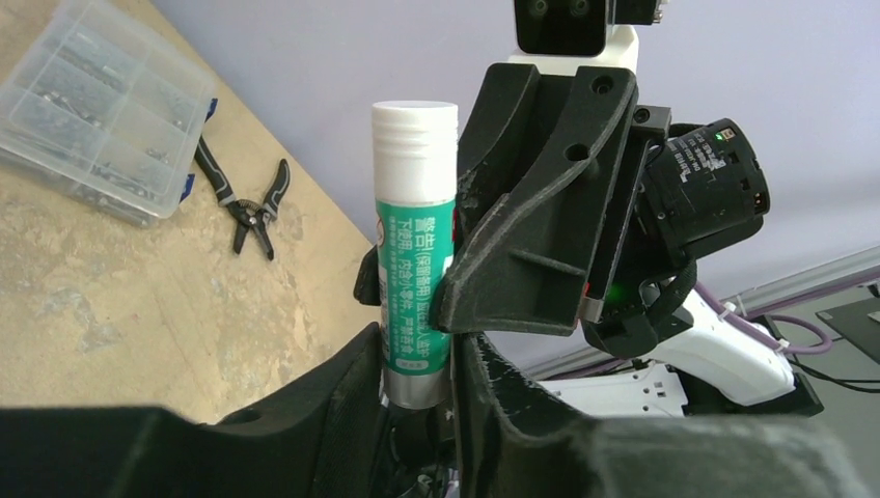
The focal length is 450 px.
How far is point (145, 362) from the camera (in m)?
0.36
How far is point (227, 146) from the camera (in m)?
0.54
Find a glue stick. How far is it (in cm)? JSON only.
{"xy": [413, 125], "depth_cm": 9.4}
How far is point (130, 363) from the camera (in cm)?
35.2
